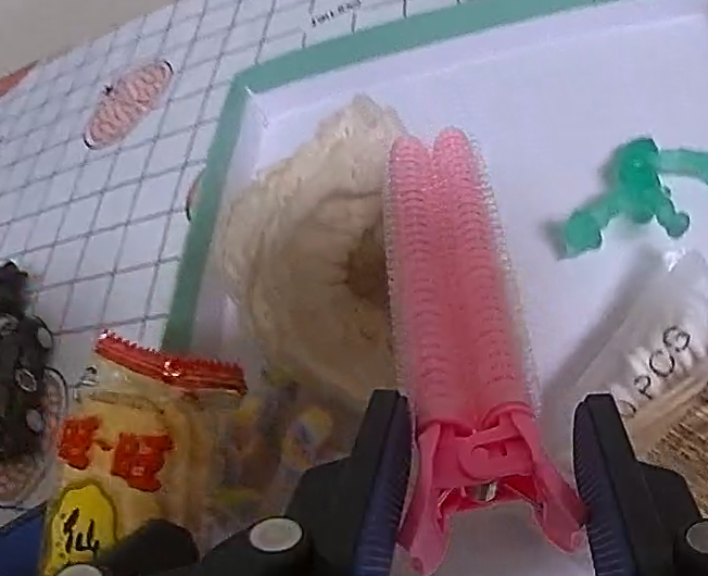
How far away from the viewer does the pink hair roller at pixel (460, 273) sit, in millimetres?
137 mm
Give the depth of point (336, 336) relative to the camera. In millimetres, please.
197 mm
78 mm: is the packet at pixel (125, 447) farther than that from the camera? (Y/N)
Y
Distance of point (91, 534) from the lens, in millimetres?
144 mm
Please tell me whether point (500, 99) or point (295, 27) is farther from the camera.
point (295, 27)
